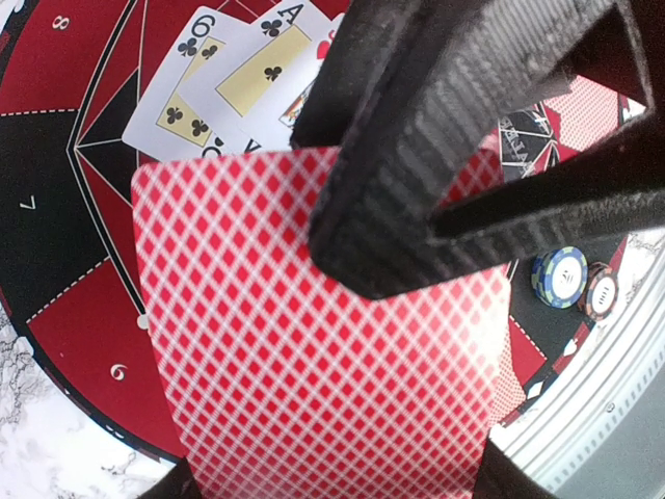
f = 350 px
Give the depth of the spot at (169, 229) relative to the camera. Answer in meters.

0.050

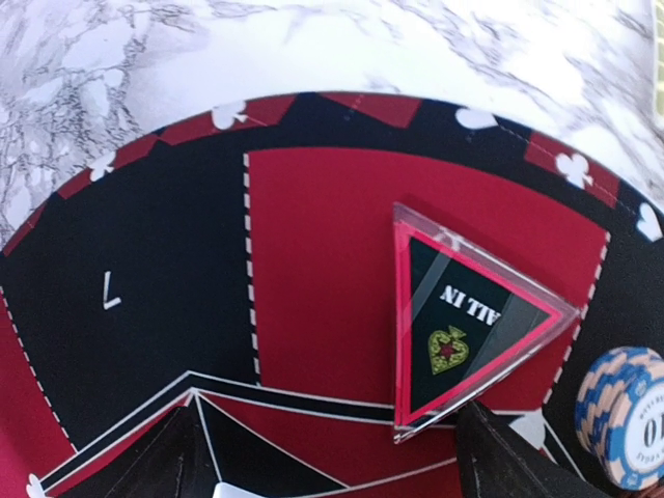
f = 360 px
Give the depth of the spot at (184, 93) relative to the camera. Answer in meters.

0.135

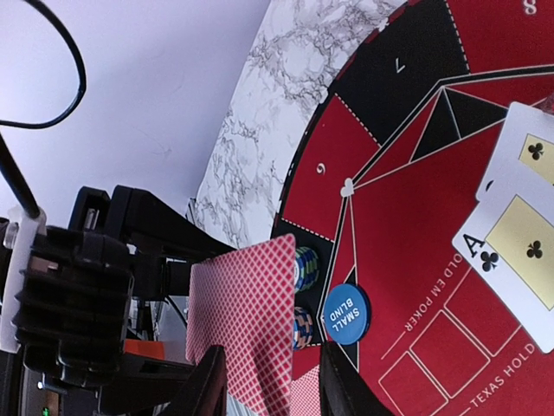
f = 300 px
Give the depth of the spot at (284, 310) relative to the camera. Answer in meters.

0.087

